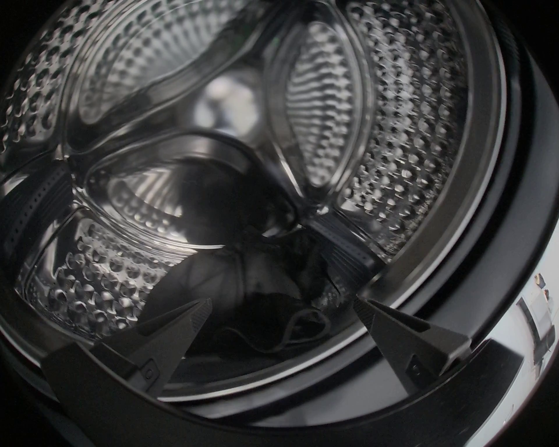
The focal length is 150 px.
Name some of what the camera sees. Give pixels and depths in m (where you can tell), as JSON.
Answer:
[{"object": "dark garment", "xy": [233, 285], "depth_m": 0.161}, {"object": "steel drum", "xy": [407, 116]}]

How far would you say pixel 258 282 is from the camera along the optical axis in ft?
0.558

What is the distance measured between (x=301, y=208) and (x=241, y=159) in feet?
0.494

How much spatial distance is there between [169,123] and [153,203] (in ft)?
0.404

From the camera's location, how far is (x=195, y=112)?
0.456ft

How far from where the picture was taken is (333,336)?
0.098 m

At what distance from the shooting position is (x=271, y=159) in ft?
0.710

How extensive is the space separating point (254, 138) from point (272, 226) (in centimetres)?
17.7

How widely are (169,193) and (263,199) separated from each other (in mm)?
156

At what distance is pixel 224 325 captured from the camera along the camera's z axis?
11.4 centimetres

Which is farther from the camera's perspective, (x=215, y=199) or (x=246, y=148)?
(x=215, y=199)

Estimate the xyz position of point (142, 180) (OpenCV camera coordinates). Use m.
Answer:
(-0.197, -0.061, 0.168)

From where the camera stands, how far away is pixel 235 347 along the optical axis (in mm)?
96

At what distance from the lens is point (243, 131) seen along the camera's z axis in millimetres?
176

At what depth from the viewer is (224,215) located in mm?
251

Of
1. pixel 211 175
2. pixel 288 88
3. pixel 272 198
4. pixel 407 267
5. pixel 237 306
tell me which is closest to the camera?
pixel 407 267

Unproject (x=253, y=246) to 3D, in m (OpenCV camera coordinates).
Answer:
(-0.041, 0.037, 0.242)

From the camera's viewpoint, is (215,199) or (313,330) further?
(215,199)
